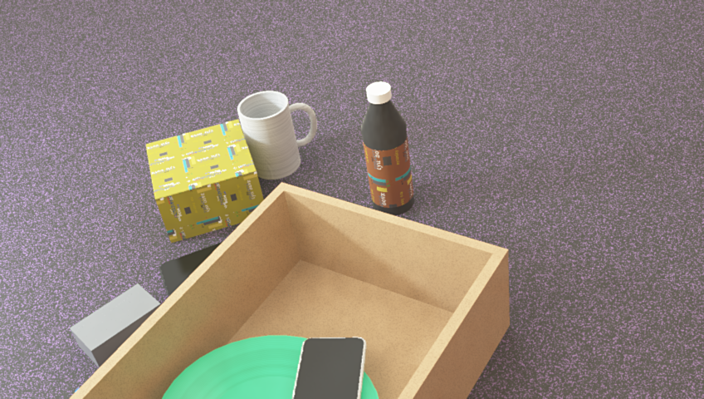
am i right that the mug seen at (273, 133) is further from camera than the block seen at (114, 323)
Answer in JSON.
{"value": true}
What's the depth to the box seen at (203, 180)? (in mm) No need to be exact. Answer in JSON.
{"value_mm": 1124}
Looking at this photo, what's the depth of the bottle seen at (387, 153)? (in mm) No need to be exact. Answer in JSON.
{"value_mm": 1073}
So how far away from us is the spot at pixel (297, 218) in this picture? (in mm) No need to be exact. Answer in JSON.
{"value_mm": 1039}
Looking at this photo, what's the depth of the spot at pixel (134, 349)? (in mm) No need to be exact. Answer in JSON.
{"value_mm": 858}
